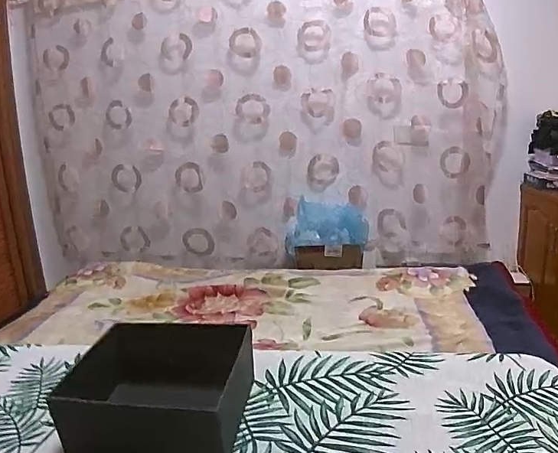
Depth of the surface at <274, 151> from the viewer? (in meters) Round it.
About 2.22 m
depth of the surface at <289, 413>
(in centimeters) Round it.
About 35 cm
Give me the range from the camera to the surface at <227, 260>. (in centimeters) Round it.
About 233 cm
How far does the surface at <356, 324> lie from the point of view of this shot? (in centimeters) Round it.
About 119 cm
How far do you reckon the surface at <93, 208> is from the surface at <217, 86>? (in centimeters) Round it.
About 88 cm
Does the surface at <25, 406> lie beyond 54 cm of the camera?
No
